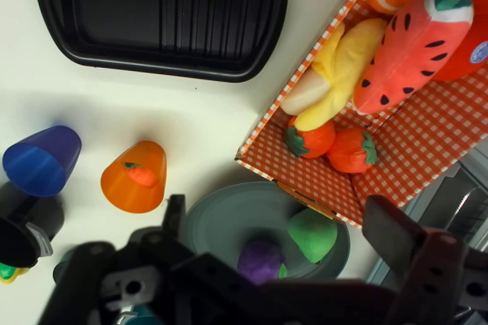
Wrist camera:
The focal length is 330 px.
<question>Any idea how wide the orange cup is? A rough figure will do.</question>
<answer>92 millimetres</answer>
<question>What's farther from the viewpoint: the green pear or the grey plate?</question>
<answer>The grey plate</answer>
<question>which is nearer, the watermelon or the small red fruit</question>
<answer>The watermelon</answer>
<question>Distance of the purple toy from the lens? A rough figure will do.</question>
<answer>467 millimetres</answer>
